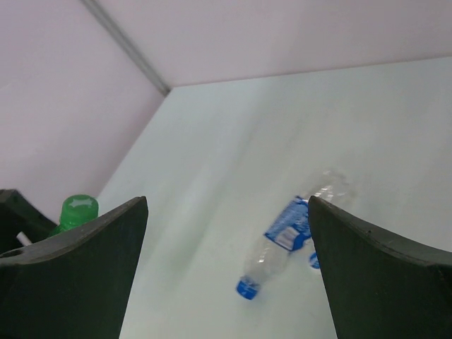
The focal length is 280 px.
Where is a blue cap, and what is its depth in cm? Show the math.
Position in the image: (247, 289)
Endpoints: (239, 282), (256, 294)
Size in the image = √((256 - 239)² + (294 - 282)²) = 21 px
Actual size ≈ 3.1 cm
Depth = focal length × actual size / size in the image = 280 × 3.1 / 21 = 41.3 cm
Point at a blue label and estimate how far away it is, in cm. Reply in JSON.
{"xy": [289, 231], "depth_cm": 39.6}
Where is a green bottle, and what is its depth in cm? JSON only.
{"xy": [80, 207], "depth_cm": 24.6}
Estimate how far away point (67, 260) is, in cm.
7.7
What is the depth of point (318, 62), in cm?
62.7
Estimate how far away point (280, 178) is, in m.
0.518
